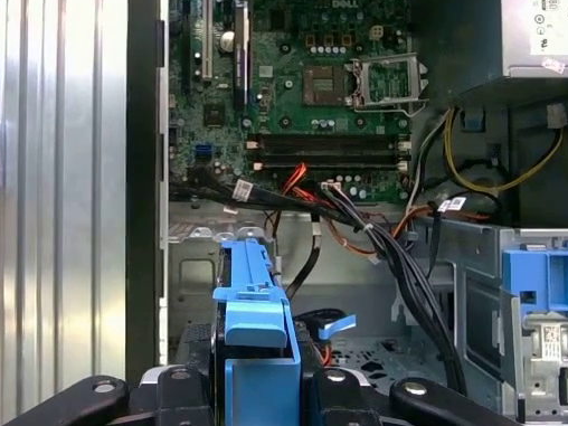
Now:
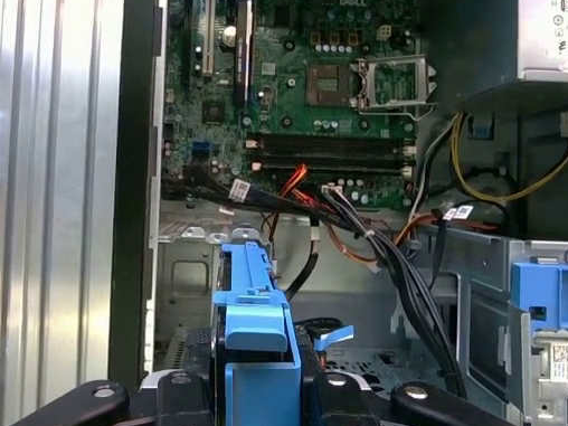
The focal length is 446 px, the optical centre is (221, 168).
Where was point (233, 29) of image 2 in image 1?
[230, 34]
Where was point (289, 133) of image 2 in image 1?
[288, 133]
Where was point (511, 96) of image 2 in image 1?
[499, 91]
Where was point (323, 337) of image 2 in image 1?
[327, 326]
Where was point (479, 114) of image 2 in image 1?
[470, 108]
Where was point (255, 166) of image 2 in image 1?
[256, 166]
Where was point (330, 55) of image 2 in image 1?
[325, 56]
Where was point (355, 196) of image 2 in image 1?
[353, 191]
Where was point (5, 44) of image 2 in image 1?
[9, 55]
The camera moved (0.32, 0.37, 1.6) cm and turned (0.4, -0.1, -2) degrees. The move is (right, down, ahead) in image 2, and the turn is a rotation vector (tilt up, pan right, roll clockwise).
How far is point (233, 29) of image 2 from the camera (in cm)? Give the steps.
In image 1: (230, 34)
Lens distortion: small
Without the rotation = (230, 34) rotated by (-0.4, 0.1, 2) degrees = (235, 38)
Shift in y = 38 - 29 = 9 px, too small to triangulate
Depth by eye ≈ 42.7 cm
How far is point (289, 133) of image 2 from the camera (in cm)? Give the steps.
In image 1: (288, 133)
Lens distortion: small
Without the rotation = (288, 133) rotated by (-0.4, 0.1, 2) degrees = (290, 138)
Shift in y = 138 - 133 = 5 px, too small to triangulate
Depth by eye ≈ 42.9 cm
